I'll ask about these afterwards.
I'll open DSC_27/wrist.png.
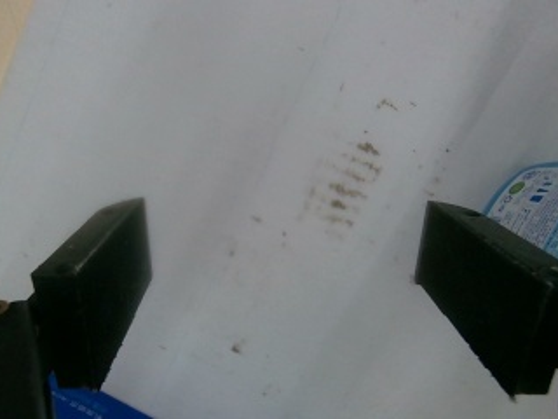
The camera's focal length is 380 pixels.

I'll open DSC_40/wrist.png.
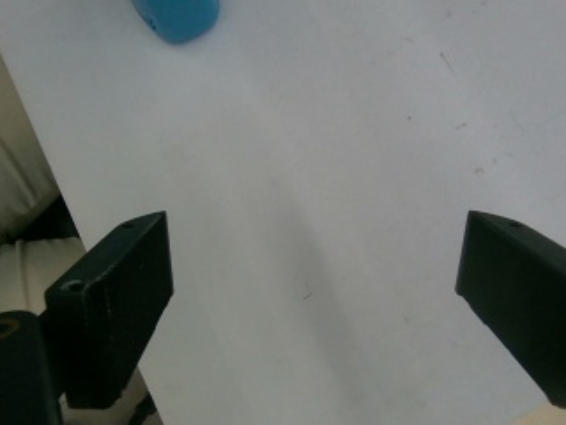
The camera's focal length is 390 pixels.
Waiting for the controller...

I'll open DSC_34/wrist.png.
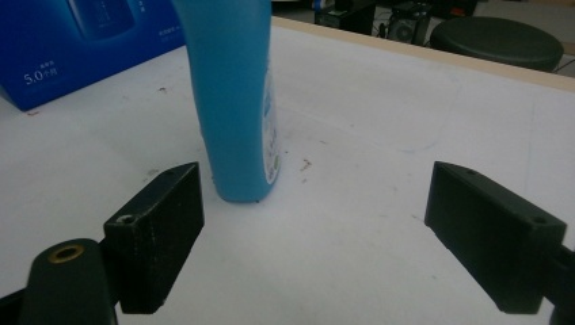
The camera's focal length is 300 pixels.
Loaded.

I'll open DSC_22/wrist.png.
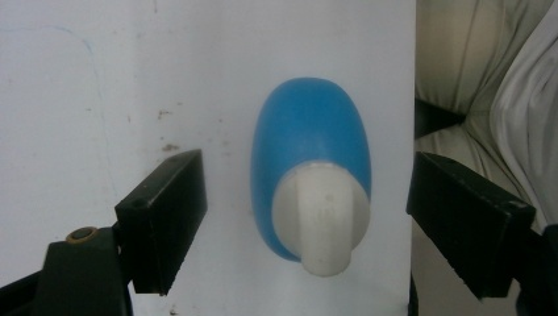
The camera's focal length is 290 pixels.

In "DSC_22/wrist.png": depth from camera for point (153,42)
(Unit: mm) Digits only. 262
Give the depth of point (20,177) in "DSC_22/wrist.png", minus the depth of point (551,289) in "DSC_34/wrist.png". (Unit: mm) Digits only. 218
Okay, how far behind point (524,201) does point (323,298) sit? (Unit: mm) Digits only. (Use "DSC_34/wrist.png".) 96
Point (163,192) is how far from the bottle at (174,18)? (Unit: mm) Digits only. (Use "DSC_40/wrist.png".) 96
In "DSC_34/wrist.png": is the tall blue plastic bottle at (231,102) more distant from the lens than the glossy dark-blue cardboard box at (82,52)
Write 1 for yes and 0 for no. 0
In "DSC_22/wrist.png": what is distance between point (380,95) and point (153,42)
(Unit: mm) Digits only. 218
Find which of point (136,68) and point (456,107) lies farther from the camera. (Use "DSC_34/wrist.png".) point (136,68)
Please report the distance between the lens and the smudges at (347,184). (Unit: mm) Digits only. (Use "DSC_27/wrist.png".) 280
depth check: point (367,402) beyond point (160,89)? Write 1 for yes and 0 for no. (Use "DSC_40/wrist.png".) 0
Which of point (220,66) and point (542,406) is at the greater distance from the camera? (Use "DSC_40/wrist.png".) point (220,66)
